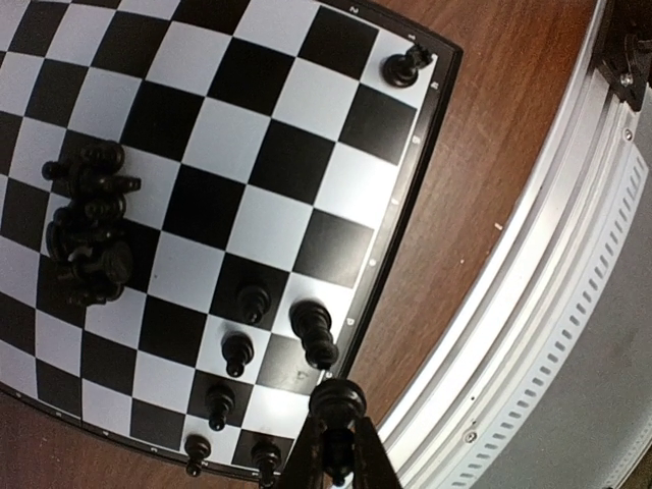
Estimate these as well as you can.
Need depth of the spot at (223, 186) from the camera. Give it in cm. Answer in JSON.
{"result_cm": 14.3}
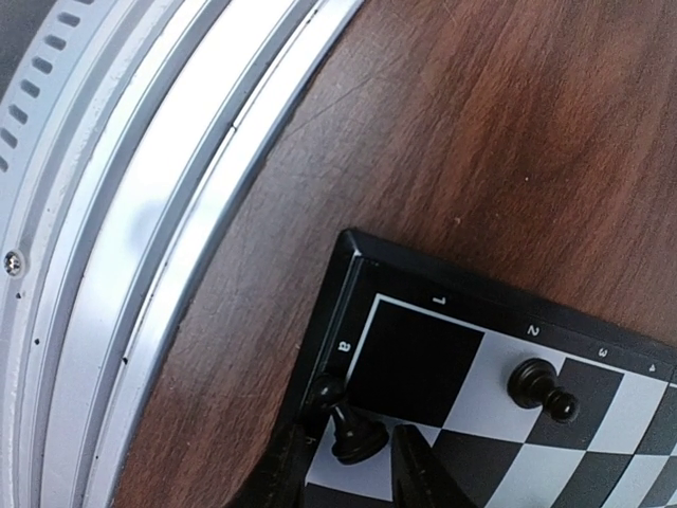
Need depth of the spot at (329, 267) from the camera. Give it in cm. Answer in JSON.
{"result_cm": 9.3}
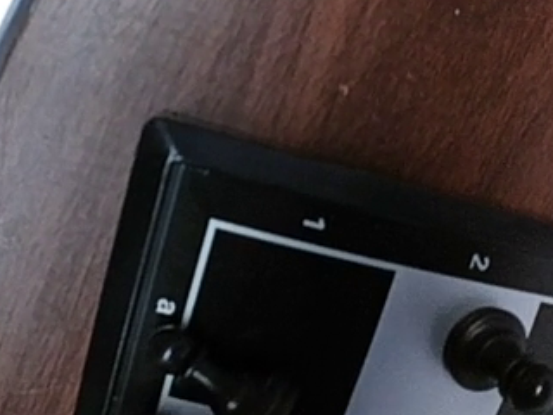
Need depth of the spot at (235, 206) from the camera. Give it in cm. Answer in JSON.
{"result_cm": 9.3}
